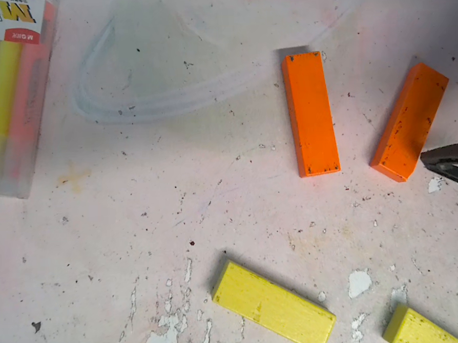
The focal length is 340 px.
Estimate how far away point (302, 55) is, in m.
0.264
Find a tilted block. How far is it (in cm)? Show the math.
Location: (408, 121)
Endpoints: (388, 177), (432, 69)
Span in pixels = sqrt((432 - 388)^2 + (177 - 69)^2) = 117 px
Physical span: about 9.1 cm
Distance = focal length * physical span / span in pixels = 340 * 9.1 / 117 = 26.4 cm
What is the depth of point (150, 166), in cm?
26.0
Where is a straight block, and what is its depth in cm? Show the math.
Location: (311, 113)
Endpoints: (299, 53), (320, 175)
Span in pixels = sqrt((320 - 299)^2 + (175 - 53)^2) = 124 px
Physical span: about 8.9 cm
Distance = focal length * physical span / span in pixels = 340 * 8.9 / 124 = 24.4 cm
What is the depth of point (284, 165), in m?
0.272
